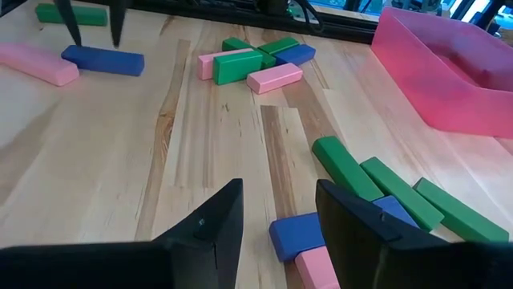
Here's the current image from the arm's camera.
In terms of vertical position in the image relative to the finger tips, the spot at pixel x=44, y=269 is further down.
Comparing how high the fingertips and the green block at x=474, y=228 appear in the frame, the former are higher.
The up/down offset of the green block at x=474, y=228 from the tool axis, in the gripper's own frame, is 8.0 cm down.
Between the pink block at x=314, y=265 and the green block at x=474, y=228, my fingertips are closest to the pink block.
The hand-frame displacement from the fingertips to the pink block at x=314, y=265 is 2.2 cm right, 7.2 cm down and 3.0 cm forward.
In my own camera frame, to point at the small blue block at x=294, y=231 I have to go down.
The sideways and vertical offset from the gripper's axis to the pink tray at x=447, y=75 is 20.2 cm right and 2.5 cm up.
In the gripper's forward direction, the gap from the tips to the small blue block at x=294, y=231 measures 4.9 cm.
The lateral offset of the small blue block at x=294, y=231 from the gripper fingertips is 1.1 cm right.
